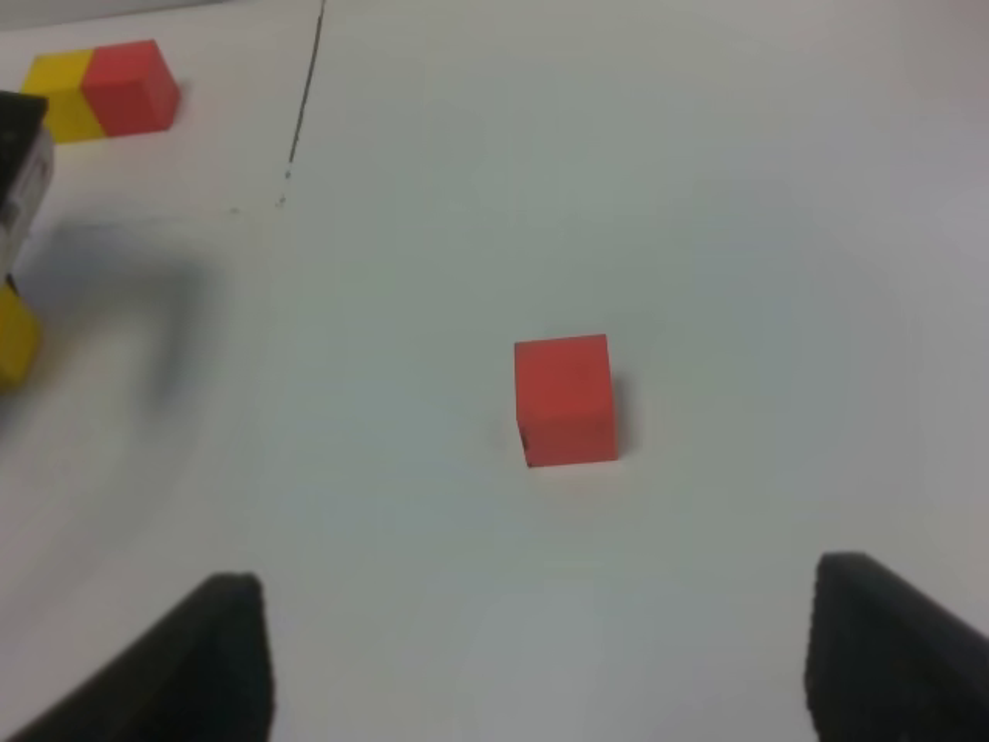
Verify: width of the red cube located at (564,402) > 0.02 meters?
yes
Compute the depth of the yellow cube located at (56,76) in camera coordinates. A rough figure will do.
0.54 meters
